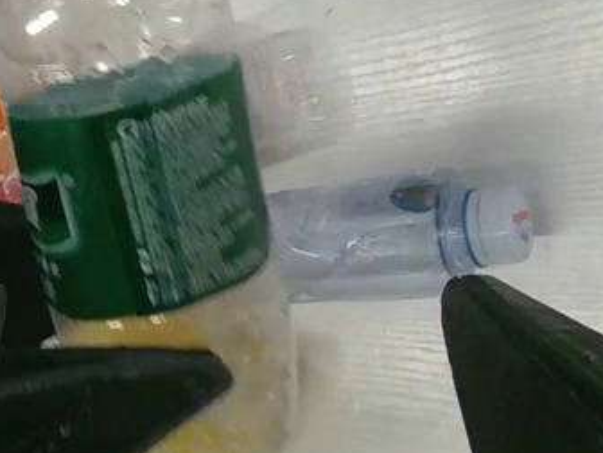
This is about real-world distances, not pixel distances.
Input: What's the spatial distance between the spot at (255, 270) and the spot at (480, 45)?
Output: Around 19.4 cm, point to point.
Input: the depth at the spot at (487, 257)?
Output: The camera is 32.5 cm from the spot at (487, 257).
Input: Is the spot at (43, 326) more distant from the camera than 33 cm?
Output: no
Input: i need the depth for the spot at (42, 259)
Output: The depth is 19.5 cm.
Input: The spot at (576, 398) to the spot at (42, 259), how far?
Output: I'd say 14.0 cm.
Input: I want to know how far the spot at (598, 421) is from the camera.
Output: Close to 9.2 cm.
